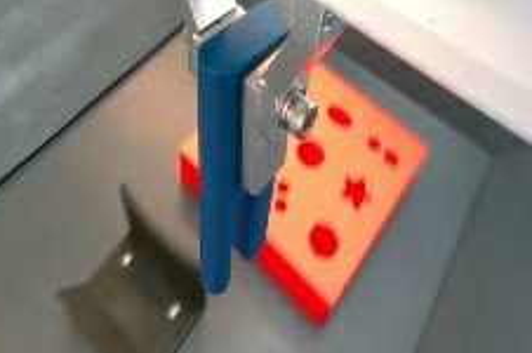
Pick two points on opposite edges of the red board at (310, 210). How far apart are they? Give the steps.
Actual size ≈ 23.6 cm
Edges: (271, 273), (376, 105)
Size in pixels = √((376 - 271)² + (273 - 105)²) = 198 px
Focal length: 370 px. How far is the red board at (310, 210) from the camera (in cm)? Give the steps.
Distance from the camera = focal length · actual size / size in pixels = 370 · 23.6 / 198 = 44.1 cm
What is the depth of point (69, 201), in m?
0.47
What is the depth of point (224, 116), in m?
0.12
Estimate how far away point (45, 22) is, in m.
0.50
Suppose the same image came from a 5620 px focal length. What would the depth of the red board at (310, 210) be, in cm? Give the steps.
Distance from the camera = focal length · actual size / size in pixels = 5620 · 23.6 / 198 = 669.9 cm
